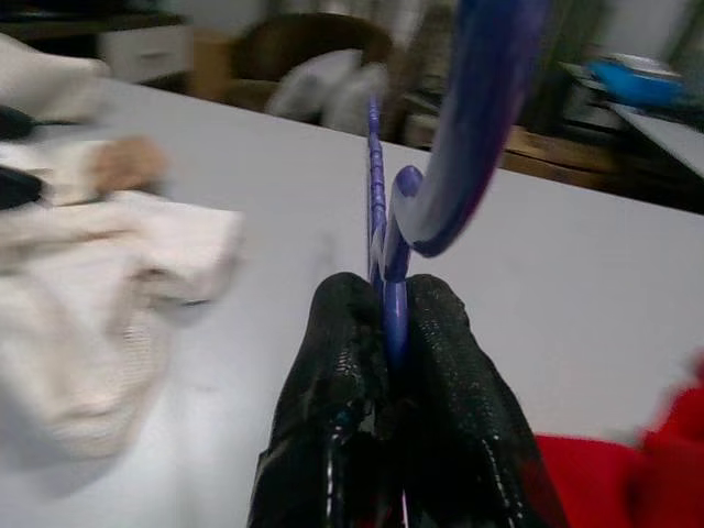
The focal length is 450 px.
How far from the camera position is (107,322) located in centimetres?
24.3

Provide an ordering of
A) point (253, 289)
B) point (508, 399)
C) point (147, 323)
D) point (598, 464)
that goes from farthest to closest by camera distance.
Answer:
point (253, 289) → point (147, 323) → point (598, 464) → point (508, 399)

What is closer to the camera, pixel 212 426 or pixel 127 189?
pixel 212 426

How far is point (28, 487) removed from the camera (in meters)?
0.200

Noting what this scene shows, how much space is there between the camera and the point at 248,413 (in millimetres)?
245

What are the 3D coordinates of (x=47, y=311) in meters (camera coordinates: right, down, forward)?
(-0.158, 0.027, 0.234)

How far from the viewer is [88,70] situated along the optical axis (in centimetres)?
52.3

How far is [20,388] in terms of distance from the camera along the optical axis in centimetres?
21.0

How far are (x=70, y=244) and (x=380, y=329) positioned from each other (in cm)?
27.4

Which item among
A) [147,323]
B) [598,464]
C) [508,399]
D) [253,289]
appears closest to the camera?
[508,399]

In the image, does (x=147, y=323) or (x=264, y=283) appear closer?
(x=147, y=323)

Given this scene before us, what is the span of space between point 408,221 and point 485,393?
2.6 centimetres

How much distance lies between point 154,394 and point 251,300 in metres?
0.097

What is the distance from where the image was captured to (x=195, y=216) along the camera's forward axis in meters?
0.333

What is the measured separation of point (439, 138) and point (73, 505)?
227 millimetres

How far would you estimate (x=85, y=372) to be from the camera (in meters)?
0.227

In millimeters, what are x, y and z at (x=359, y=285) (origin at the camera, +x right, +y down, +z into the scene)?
(2, 4, 81)

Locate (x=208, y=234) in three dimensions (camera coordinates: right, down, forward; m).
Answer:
(-0.102, -0.019, 0.324)

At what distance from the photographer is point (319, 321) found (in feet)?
0.242

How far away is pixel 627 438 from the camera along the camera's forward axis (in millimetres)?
269

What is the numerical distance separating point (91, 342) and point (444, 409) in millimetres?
231

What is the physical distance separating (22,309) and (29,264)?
4.2 centimetres

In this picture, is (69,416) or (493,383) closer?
(493,383)
